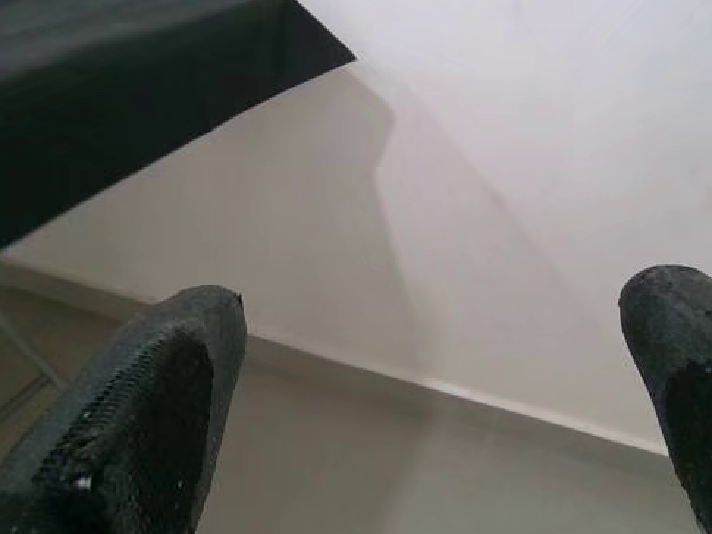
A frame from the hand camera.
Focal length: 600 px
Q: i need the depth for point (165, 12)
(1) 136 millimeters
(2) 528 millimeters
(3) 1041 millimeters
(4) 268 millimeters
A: (2) 528 millimeters
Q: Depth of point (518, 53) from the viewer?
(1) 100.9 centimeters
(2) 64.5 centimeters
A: (2) 64.5 centimeters
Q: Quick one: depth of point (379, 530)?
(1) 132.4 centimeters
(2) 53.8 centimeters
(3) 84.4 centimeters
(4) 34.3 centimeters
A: (3) 84.4 centimeters
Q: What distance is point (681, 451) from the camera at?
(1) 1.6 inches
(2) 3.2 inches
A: (2) 3.2 inches
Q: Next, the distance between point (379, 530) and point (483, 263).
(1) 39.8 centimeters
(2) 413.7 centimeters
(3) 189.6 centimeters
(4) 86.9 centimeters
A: (1) 39.8 centimeters
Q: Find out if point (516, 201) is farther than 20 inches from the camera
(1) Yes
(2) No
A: (1) Yes
